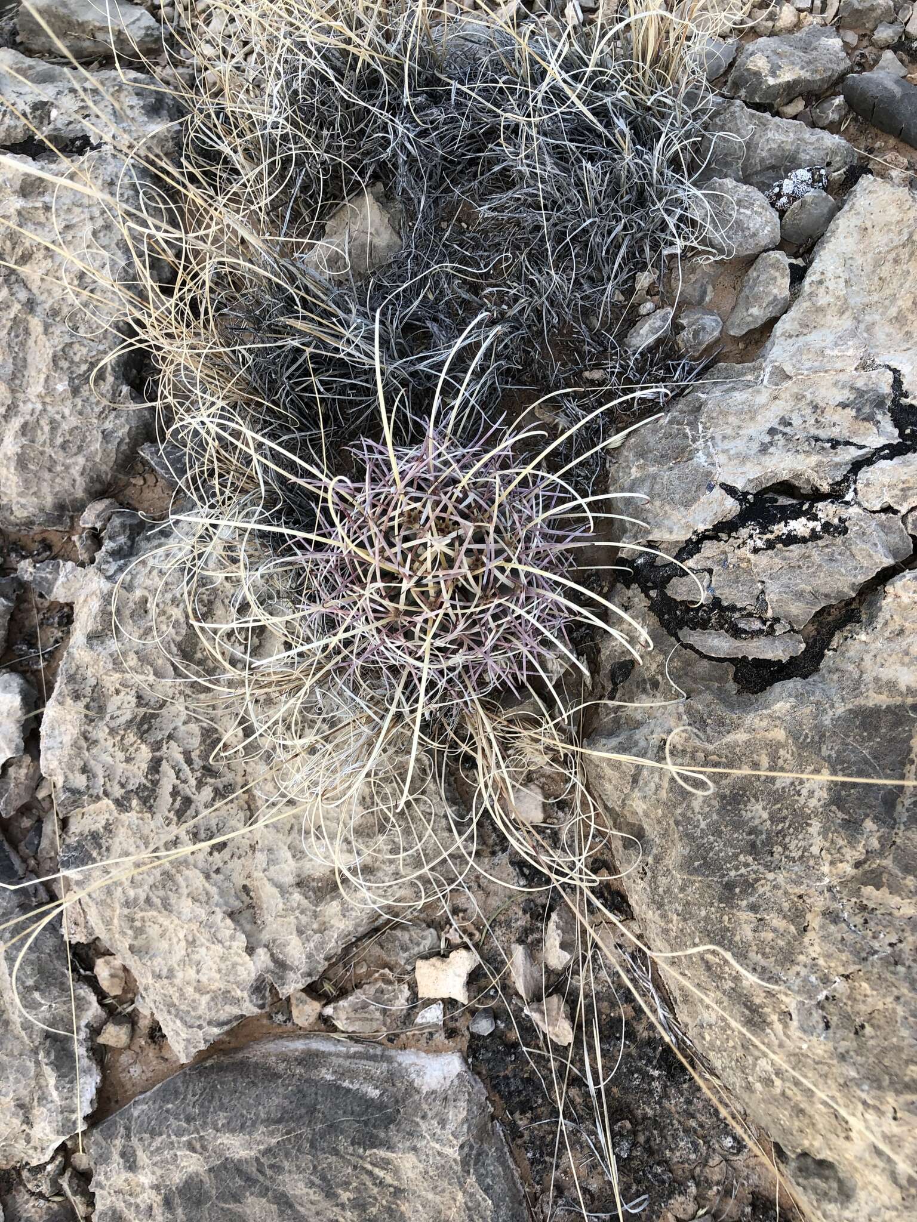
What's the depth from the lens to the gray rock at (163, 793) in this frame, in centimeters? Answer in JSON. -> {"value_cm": 40.7}
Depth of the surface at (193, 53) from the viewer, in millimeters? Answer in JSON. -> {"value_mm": 477}
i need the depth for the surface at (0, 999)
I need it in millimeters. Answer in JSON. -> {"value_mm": 423}
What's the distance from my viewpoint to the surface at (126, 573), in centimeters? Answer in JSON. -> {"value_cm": 41.8}
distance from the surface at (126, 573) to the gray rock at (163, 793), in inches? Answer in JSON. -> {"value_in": 3.8}
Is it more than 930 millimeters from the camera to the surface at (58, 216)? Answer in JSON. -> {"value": false}
